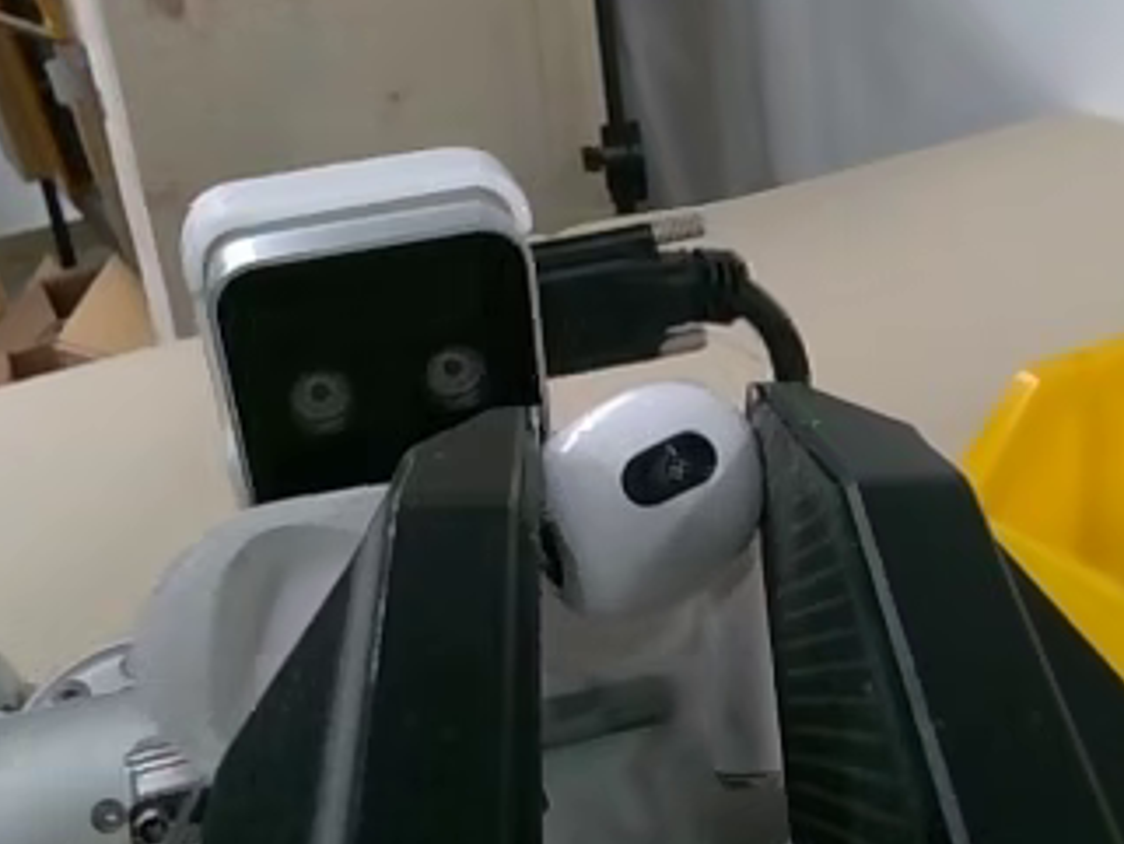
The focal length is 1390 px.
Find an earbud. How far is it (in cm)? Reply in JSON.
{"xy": [656, 478], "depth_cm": 9.7}
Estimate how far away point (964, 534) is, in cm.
7.4
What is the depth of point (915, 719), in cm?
6.4
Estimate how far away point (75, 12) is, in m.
1.17
